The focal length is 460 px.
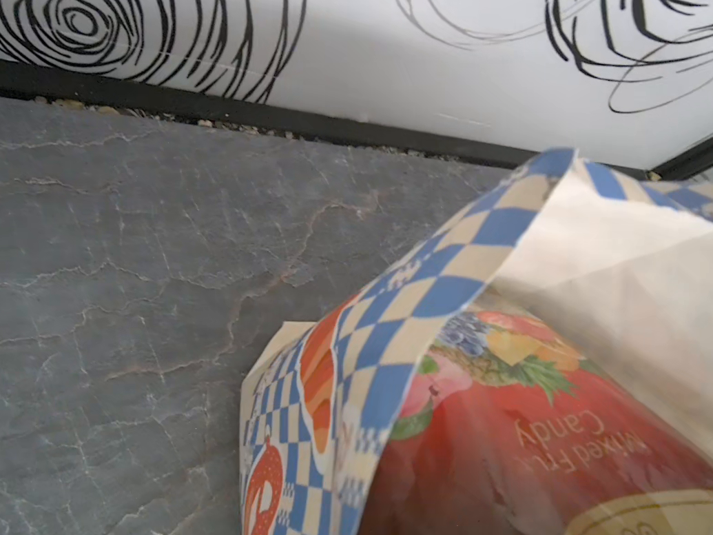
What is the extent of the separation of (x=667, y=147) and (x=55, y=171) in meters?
0.728

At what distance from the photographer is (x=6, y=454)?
235mm

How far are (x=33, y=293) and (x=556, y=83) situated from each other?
481 mm

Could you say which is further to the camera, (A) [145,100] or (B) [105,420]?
(A) [145,100]

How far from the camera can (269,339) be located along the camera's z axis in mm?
328

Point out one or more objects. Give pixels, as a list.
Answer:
- red pouch (510,459)

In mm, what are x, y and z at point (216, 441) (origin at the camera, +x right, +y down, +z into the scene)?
(-91, 106, 288)

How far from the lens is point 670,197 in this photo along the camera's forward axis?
0.165 m

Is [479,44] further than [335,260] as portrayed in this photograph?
Yes

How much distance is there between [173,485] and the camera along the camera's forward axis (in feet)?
0.879

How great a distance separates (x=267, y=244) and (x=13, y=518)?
21.7cm

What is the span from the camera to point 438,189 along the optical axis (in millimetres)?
459

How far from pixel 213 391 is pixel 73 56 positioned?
0.797 ft

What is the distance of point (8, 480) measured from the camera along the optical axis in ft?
0.761

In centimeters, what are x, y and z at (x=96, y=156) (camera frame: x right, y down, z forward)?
(-17.4, -6.8, 31.1)

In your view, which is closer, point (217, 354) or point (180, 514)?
point (180, 514)

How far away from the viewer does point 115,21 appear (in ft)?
1.046

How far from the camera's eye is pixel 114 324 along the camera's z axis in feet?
0.927
